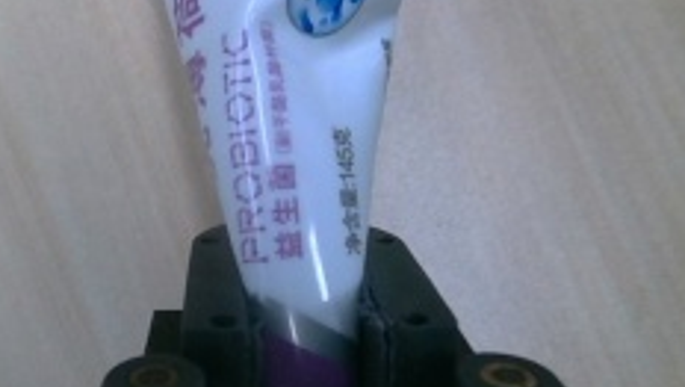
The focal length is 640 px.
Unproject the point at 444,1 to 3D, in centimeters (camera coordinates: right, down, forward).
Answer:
(1.8, -3.5, 12.4)

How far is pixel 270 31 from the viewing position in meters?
0.08

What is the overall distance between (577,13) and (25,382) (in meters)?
0.12

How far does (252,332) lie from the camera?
77 millimetres

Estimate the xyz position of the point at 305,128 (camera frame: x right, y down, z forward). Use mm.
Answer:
(-5, -8, 79)

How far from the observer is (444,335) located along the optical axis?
0.253 ft

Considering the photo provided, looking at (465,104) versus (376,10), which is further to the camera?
(465,104)

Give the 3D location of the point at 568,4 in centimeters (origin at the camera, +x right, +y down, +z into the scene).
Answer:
(4.0, -3.4, 12.7)

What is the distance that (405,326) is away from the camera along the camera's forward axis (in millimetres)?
76

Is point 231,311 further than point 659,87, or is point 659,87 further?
point 659,87

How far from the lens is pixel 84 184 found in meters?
0.11

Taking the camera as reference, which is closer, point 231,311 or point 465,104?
point 231,311

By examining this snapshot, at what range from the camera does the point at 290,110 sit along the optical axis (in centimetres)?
7.8

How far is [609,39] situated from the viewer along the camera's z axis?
128 millimetres

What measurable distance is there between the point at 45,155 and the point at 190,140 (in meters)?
0.03

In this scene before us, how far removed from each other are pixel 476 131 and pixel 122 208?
66 millimetres

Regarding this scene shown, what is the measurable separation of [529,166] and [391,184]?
2.5 cm

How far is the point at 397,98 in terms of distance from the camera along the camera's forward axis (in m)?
0.12

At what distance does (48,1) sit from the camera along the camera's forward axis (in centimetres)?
11.4

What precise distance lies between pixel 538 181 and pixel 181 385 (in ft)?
0.27
